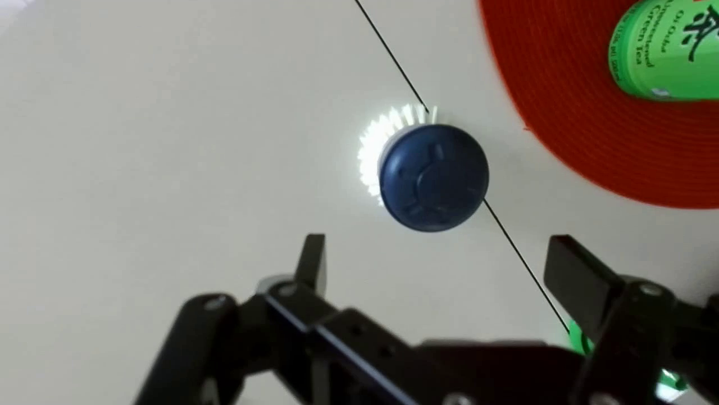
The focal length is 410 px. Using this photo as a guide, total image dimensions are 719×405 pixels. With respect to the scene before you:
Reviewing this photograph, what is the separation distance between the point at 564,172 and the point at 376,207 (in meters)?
0.133

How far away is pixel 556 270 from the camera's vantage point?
154 mm

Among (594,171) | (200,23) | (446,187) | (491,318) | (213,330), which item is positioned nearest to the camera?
(213,330)

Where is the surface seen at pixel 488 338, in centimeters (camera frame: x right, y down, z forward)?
(9.8, 10.4, 31.7)

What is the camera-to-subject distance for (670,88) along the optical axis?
0.231 m

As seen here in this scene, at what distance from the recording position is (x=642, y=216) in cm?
30.0

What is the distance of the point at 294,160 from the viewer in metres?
0.275

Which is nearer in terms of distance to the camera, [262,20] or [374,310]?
[262,20]

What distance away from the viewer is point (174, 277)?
0.292m

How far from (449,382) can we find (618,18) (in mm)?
280

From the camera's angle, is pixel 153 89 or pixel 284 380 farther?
pixel 153 89

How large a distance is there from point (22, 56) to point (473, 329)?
1.154ft

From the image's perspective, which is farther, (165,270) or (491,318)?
(491,318)

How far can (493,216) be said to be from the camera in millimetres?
293

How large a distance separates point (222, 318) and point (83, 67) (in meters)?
0.234

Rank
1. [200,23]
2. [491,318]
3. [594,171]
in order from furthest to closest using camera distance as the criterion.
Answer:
[491,318] > [594,171] > [200,23]

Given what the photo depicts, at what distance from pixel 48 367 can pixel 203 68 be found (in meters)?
0.252

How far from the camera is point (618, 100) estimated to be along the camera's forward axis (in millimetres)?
275

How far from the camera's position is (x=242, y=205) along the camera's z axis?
0.281 metres

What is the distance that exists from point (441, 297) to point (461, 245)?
0.043 m

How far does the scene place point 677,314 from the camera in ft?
0.357

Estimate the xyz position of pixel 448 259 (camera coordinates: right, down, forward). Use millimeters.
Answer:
(63, 41, 299)

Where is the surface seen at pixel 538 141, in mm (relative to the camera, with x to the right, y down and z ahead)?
(121, -42, 281)
